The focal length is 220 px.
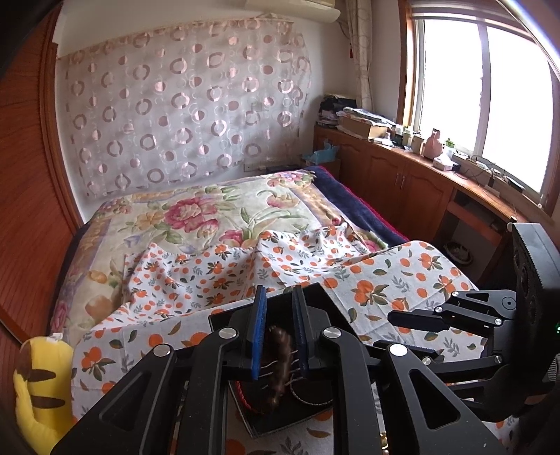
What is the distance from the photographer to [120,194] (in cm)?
155.9

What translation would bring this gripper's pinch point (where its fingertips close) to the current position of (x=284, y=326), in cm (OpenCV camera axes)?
(0.6, 6.7, 10.4)

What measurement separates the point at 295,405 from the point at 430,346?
0.19 meters

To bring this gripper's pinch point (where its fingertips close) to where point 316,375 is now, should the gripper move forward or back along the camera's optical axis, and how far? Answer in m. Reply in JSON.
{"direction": "back", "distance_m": 0.066}

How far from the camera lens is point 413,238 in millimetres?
1310

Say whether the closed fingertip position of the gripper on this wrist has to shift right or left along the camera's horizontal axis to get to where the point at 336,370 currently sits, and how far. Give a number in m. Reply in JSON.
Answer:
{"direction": "right", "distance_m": 0.020}

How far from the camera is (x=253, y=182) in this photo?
122.2cm

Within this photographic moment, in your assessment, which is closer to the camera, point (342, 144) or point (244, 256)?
point (244, 256)

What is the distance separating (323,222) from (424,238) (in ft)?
2.74

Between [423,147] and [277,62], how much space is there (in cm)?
143.4

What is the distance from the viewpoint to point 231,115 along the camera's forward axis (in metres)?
1.64

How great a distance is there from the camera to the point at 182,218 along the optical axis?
935 millimetres

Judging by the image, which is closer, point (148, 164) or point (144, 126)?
point (144, 126)

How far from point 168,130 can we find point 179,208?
99.6 cm

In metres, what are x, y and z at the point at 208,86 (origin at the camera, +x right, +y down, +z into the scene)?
(-0.591, -1.267, 1.396)

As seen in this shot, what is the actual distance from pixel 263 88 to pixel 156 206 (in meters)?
1.39

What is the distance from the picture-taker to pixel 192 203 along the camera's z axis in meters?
1.03

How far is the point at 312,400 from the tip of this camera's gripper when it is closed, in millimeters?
135

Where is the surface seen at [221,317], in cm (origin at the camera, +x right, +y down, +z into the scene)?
(-5.9, 7.9, 20.0)

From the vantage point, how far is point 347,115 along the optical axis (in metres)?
1.55

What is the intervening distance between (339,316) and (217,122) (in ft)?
6.20

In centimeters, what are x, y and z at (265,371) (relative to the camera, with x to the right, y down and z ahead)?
(-1.5, 14.0, 19.5)

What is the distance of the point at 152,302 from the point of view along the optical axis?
0.52m

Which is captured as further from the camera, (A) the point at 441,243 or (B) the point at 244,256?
(A) the point at 441,243

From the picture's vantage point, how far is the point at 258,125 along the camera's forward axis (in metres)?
1.78

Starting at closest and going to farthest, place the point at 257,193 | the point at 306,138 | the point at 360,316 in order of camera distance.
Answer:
the point at 360,316, the point at 257,193, the point at 306,138

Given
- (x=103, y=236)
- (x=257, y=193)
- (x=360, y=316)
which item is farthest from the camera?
(x=257, y=193)
